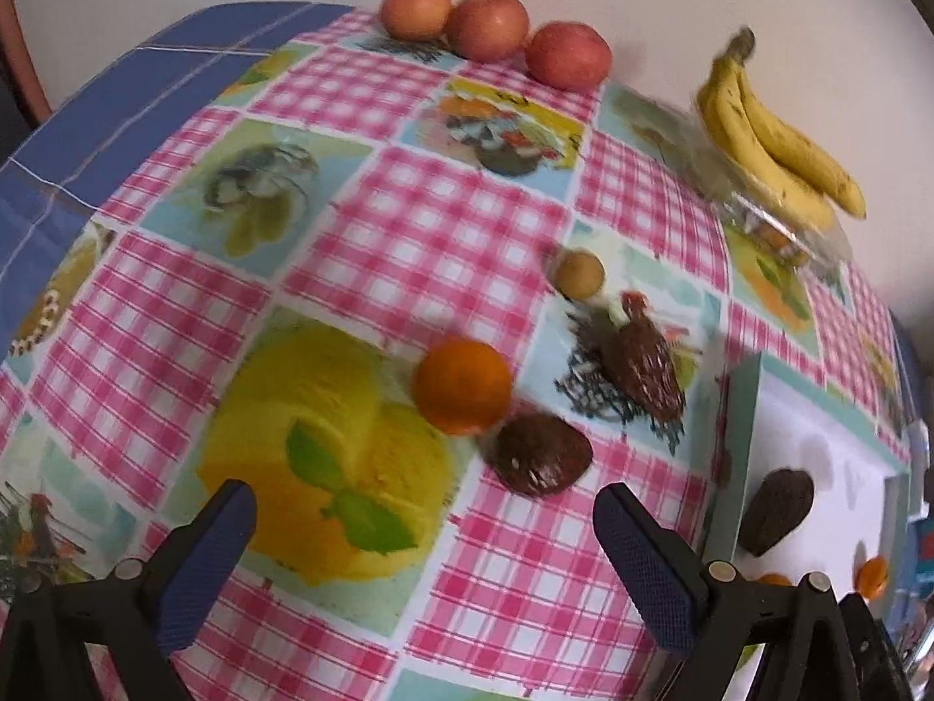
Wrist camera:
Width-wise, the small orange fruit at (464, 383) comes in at 4cm.
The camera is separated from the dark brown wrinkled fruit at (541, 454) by 14cm.
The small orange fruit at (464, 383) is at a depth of 15cm.
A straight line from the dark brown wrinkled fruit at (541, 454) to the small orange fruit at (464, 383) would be 4cm long.
